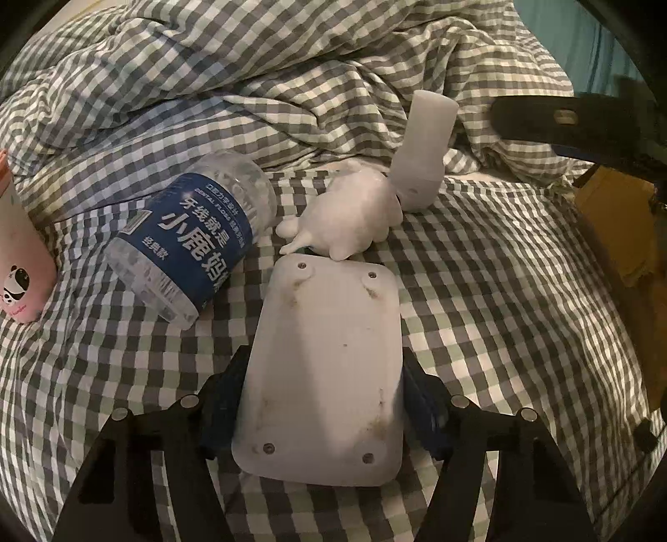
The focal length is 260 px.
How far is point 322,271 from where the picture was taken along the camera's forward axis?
0.128 metres

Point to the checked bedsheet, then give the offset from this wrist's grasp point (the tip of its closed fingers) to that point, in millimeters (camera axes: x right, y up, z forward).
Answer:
[500, 291], offset (127, 30, 22)

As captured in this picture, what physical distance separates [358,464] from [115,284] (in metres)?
0.175

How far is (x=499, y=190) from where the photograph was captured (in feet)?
0.768

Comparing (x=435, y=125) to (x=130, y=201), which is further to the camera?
(x=130, y=201)

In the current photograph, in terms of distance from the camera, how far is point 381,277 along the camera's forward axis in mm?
127

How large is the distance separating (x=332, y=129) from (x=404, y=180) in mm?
95

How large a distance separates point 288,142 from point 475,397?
23.5cm

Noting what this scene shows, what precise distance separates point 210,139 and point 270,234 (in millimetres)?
104

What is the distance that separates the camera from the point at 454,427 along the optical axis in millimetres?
65

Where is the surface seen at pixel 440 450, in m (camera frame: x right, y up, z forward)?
(0.036, -0.050, 0.060)

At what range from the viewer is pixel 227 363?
114 mm

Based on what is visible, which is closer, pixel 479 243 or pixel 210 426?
pixel 210 426

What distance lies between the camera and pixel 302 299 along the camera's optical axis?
117mm

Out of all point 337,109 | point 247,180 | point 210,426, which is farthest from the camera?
point 337,109

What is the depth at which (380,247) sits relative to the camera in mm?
165

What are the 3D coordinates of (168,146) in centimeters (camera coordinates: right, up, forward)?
(-12.7, 11.4, 15.9)

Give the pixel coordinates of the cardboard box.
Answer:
[617, 233]

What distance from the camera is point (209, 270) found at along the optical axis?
0.357ft

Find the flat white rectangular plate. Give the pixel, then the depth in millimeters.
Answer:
[329,367], 98 millimeters
